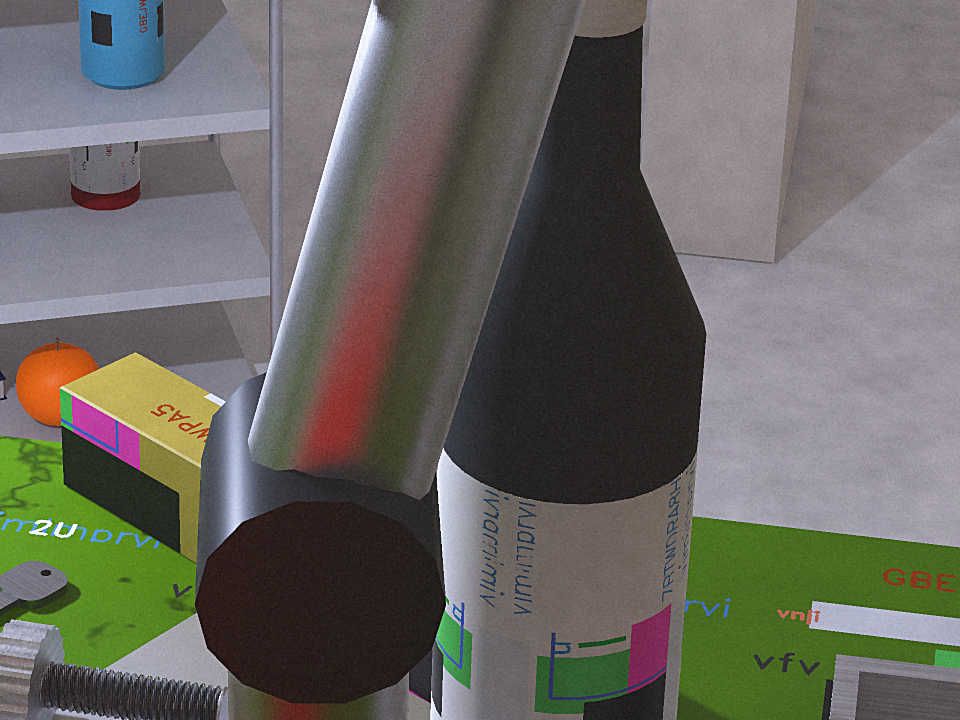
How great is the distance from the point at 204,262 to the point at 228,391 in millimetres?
149

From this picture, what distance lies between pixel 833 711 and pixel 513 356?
17.5cm

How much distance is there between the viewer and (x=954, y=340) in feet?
8.675

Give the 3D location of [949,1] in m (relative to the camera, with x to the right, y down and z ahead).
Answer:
(0.489, -0.373, 3.258)

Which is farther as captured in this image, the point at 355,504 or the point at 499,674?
the point at 499,674

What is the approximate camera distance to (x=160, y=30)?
231.8cm

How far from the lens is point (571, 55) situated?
84.2 centimetres

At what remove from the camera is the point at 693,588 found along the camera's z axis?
3.666 ft

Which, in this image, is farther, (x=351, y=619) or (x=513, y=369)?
(x=513, y=369)

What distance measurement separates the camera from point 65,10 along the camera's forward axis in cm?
244.6

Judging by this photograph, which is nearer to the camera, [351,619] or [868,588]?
[351,619]

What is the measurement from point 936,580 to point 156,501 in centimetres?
28.2

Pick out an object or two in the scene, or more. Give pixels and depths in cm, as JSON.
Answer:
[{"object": "key", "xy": [31, 586], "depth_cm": 109.9}]

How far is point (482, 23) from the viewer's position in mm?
701

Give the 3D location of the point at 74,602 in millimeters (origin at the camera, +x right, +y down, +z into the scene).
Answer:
(-142, 85, 1098)

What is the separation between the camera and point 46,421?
243.0 centimetres

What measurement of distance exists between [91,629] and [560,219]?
0.992 feet

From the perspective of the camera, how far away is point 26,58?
2.368 m
